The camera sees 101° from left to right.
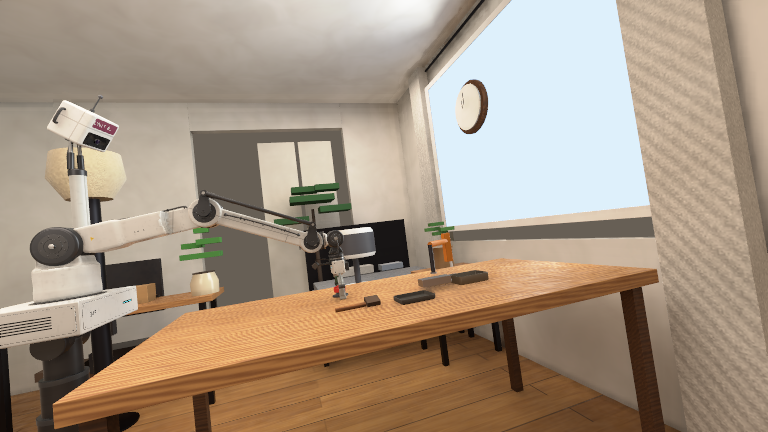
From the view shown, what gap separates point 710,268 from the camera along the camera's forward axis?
113.7cm

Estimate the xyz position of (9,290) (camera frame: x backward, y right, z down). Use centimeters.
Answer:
(-286.3, -337.1, 67.1)

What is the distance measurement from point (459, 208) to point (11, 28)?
11.184 ft

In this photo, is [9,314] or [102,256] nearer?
[9,314]

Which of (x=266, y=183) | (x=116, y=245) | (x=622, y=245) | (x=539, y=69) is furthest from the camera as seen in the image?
(x=266, y=183)

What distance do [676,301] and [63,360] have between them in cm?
220.8

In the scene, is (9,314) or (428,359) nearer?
(9,314)

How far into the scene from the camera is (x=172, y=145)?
131.45 inches

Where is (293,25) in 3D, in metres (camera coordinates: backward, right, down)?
(-2.409, -0.685, -1.443)

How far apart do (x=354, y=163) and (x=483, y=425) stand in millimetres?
2988

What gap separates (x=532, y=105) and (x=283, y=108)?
2.800 meters

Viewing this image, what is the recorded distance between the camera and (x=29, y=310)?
0.910m

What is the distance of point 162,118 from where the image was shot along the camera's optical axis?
3.332 m

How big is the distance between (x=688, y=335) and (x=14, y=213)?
4.888m

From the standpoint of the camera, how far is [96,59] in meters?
2.516

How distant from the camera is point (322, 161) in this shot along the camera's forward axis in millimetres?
3748

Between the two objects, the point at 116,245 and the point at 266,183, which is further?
the point at 266,183

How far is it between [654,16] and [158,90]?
376.2 cm

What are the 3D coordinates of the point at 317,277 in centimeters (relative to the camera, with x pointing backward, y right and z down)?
(-356.3, -74.5, 68.9)

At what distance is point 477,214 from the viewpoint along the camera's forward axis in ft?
8.396

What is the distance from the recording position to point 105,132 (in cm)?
131.8

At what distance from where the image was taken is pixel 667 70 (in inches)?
47.13

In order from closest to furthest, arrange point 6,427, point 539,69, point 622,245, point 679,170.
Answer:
point 679,170 < point 622,245 < point 539,69 < point 6,427
